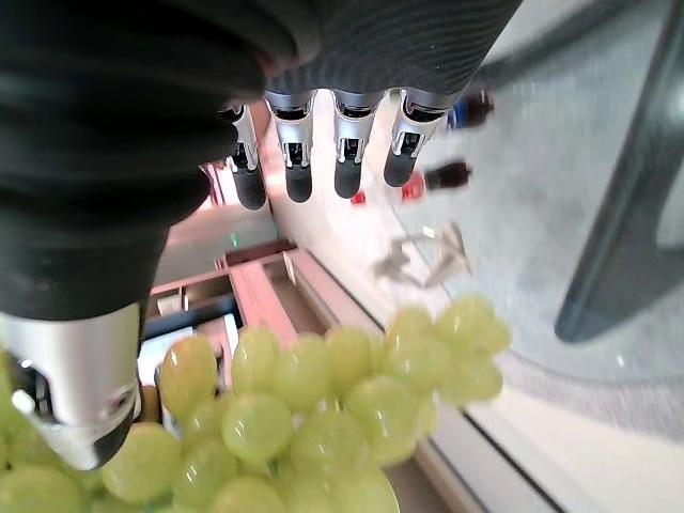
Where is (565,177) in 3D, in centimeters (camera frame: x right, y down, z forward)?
(33.3, -13.5, 48.1)

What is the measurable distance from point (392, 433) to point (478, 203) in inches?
24.54

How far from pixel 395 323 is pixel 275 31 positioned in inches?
3.74

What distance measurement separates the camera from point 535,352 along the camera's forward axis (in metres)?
0.61

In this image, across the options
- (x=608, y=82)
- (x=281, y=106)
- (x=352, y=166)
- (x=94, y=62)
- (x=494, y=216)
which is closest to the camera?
(x=94, y=62)

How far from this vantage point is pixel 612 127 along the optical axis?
41.2cm

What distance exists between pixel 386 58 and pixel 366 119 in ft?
0.20

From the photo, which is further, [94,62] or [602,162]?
[602,162]

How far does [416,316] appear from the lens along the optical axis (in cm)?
12.5

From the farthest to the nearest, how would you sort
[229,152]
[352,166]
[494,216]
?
1. [494,216]
2. [352,166]
3. [229,152]

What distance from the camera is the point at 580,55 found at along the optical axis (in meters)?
0.42

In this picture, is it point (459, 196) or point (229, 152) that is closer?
point (229, 152)

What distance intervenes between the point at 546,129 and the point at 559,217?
12.6 cm

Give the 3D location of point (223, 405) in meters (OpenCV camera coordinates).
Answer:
(-0.034, 0.044, 0.113)

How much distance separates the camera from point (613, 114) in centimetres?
40.7

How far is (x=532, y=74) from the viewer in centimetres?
48.6

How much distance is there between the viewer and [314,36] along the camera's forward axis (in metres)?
0.07

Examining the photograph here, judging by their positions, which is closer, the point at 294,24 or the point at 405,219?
the point at 294,24

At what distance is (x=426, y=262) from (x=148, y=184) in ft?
2.27

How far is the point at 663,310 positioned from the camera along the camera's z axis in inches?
16.40

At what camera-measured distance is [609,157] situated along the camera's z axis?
1.389 ft

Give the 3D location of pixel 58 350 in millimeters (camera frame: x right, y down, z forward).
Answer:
(-44, 12, 56)
